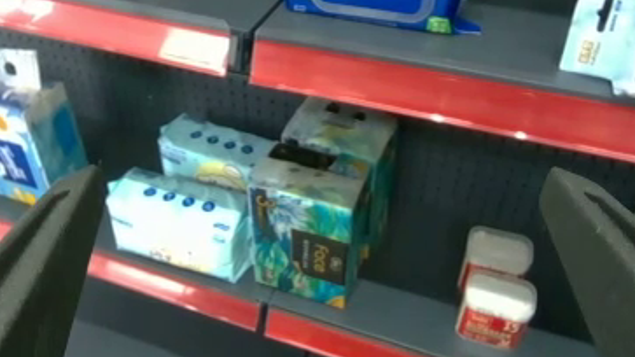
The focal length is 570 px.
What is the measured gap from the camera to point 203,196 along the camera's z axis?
2.564 feet

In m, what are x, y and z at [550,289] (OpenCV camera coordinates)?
(0.328, 0.158, 0.821)

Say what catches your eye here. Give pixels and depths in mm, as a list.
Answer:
- teal box (319, 210): 666 mm

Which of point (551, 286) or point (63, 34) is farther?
point (551, 286)

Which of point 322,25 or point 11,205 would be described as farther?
point 11,205

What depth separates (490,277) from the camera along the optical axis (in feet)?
2.407

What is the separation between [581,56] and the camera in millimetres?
482

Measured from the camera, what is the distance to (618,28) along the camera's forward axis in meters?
0.458

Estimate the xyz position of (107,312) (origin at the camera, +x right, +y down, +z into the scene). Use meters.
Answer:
(-0.424, 0.270, 1.118)

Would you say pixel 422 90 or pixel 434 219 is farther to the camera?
pixel 434 219

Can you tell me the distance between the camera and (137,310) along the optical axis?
1126 mm

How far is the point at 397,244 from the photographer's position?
86.4cm

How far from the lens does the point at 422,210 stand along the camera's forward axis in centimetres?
90.3

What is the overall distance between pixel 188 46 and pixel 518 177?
0.516 meters

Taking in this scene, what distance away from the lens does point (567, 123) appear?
0.468 metres

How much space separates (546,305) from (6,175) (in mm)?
809

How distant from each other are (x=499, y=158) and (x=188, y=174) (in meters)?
0.452

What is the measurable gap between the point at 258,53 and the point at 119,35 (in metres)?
0.144
